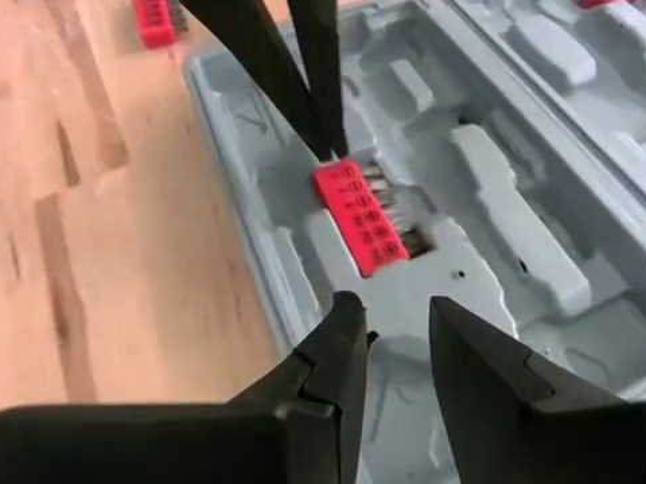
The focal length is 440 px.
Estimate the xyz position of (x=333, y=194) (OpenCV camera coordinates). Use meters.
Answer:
(0.004, -0.018, 0.161)

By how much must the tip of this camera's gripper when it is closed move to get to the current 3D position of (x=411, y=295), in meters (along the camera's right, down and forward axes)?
(0.008, -0.002, 0.029)

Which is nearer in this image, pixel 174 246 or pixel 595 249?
pixel 595 249

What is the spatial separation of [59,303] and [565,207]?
19.3 cm

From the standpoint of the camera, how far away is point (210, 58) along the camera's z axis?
197 millimetres

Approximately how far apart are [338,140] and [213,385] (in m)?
0.091

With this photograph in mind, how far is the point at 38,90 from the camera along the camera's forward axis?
0.238m

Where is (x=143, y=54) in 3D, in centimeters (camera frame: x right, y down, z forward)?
(-9.7, -10.3, 24.7)

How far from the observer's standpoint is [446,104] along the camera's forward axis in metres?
0.189

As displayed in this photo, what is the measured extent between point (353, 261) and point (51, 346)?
0.366ft

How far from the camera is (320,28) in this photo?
0.380ft

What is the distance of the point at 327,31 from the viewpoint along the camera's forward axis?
11.6cm

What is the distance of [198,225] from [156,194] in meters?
0.027

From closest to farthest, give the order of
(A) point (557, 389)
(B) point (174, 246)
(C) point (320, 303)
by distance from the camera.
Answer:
1. (A) point (557, 389)
2. (C) point (320, 303)
3. (B) point (174, 246)

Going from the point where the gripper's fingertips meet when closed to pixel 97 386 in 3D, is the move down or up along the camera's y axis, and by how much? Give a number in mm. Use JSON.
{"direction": "down", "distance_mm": 30}

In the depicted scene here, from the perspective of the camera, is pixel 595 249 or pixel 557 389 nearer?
pixel 557 389

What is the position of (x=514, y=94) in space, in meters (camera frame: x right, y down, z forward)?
(0.078, -0.060, 0.170)

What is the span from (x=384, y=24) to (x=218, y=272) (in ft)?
0.450

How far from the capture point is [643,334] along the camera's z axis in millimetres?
131

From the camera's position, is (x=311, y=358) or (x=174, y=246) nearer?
(x=311, y=358)

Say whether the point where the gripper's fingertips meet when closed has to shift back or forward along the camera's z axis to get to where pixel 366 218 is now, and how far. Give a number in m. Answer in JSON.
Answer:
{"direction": "forward", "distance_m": 0.047}

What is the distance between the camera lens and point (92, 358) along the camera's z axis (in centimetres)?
15.9

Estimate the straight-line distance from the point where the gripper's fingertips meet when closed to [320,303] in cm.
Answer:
4.0

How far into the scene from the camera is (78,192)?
199 millimetres

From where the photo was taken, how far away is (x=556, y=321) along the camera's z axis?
13.7 centimetres

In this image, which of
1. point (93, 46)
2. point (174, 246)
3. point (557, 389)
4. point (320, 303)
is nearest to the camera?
point (557, 389)

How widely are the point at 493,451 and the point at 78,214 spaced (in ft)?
0.612
